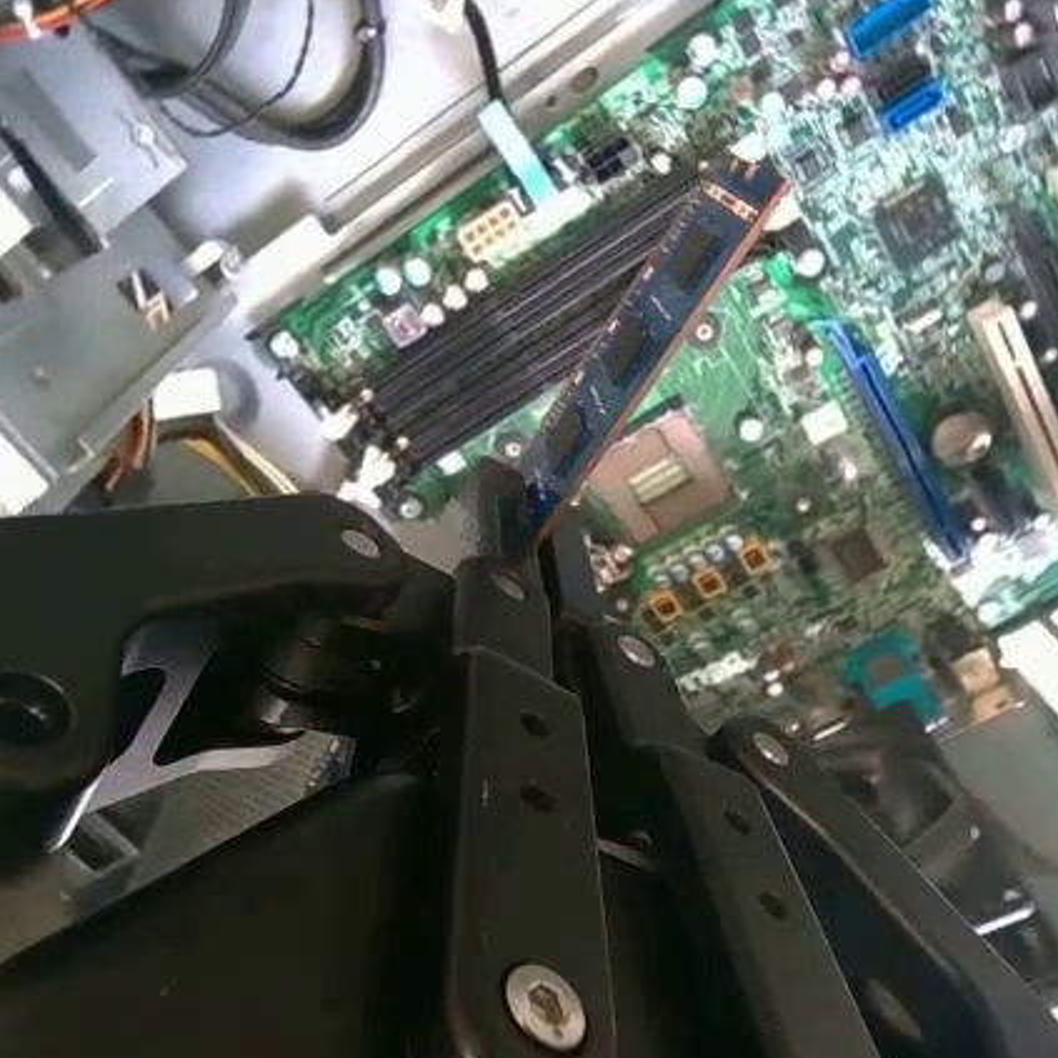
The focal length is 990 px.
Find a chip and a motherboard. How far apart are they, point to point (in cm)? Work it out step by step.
Chip: pixel (916, 223), depth ≈ 30.7 cm
Motherboard: pixel (911, 431), depth ≈ 33.1 cm
Gap in the image plane ≈ 6.3 cm
Depth gap = 33.1 − 30.7 = 2.4 cm
Straight-line distance = √(gap in the image plane² + depth gap²) = √(6.3² + 2.4²) = 6.7 cm
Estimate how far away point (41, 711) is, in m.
0.07
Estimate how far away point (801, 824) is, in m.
0.10
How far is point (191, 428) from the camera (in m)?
0.34
